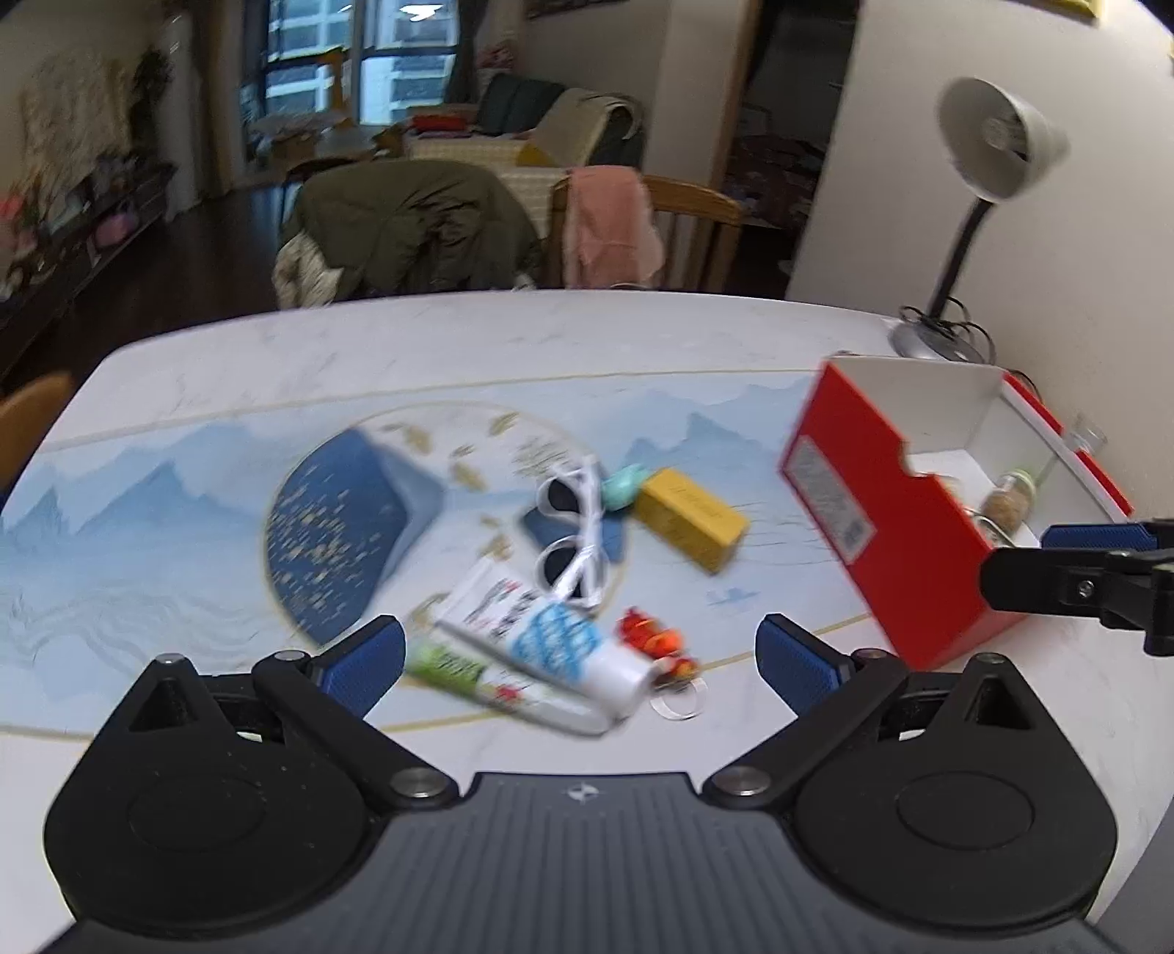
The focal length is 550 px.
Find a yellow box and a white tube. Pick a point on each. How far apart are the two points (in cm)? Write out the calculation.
Yellow box: at (690, 517), depth ≈ 34.1 cm
White tube: at (543, 657), depth ≈ 26.7 cm
Difference in the image plane ≈ 11.0 cm
Depth difference = 34.1 - 26.7 = 7.4 cm
Distance = √(difference in the image plane² + depth difference²) = √(11.0² + 7.4²) = 13.3 cm
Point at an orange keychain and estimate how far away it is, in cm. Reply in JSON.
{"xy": [656, 646], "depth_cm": 28.6}
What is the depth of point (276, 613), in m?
0.287
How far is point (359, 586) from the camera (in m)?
0.310
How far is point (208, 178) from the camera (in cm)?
321.0
